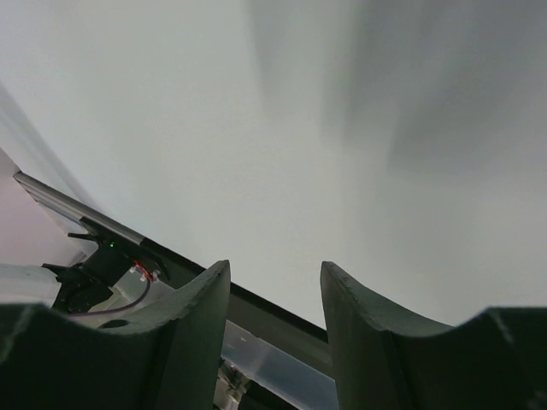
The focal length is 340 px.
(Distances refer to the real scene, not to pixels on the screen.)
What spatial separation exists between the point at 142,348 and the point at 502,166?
0.170 m

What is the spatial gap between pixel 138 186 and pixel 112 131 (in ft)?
0.260

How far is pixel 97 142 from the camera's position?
1.153 ft

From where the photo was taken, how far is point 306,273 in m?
0.326

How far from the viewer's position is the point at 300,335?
0.449 m

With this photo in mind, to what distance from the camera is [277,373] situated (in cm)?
68.6

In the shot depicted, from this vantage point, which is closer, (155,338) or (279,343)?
(155,338)

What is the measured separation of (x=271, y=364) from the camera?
2.134 ft

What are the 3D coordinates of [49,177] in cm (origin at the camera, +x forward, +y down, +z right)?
(55.3, -7.5, -37.8)

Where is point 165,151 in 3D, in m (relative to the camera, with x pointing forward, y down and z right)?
(0.293, -0.062, -0.095)

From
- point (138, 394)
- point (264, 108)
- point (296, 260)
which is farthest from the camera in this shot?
point (296, 260)

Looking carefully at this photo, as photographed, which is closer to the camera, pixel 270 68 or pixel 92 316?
pixel 270 68

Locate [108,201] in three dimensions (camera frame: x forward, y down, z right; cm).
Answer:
(47.7, -2.8, -23.7)

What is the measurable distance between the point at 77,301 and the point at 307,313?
36.6 cm

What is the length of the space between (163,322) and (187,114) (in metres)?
0.198

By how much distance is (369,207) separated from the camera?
0.217 m

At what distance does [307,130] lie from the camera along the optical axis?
0.195m

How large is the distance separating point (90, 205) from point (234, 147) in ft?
1.366

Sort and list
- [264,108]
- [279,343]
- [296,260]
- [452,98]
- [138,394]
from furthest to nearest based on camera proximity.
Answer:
[279,343]
[296,260]
[264,108]
[452,98]
[138,394]

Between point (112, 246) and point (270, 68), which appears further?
point (112, 246)

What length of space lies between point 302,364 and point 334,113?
46.5 cm

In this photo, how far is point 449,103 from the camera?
0.144 m

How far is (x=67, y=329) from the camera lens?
0.041 metres
